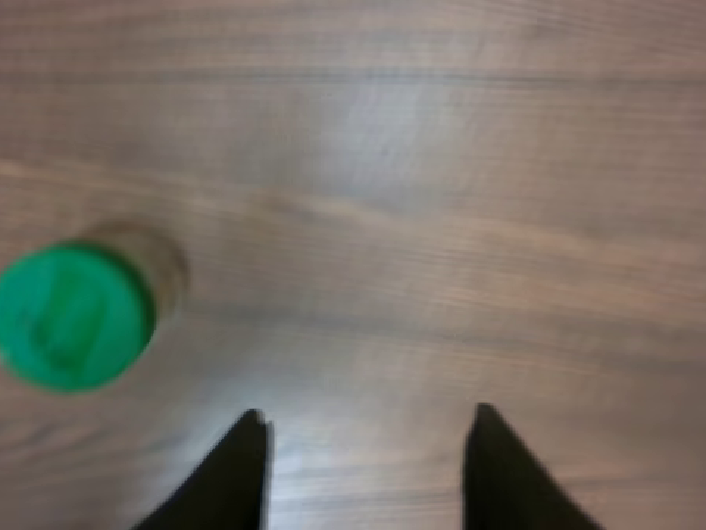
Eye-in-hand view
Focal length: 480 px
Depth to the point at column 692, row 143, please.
12.1 inches

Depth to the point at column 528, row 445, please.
13.1 inches

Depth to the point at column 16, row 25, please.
10.2 inches

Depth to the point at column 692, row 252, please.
12.6 inches

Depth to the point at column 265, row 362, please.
12.0 inches

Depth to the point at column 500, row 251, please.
12.1 inches

